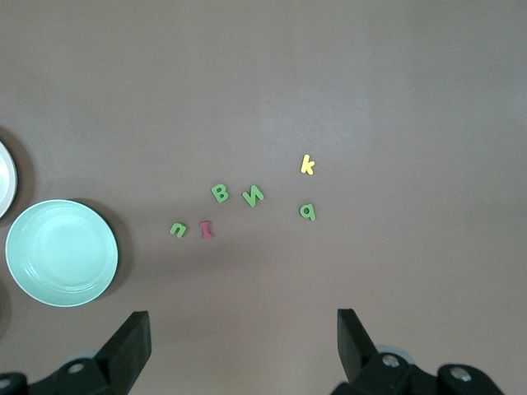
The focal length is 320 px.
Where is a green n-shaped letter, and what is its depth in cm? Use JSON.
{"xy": [255, 192], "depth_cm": 58.6}
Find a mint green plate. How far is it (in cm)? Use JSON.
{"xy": [61, 246], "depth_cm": 58.5}
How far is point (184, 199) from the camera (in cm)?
58.8
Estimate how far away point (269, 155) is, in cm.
58.2
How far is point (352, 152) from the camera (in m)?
0.58
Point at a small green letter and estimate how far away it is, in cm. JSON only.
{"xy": [306, 210], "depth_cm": 59.4}
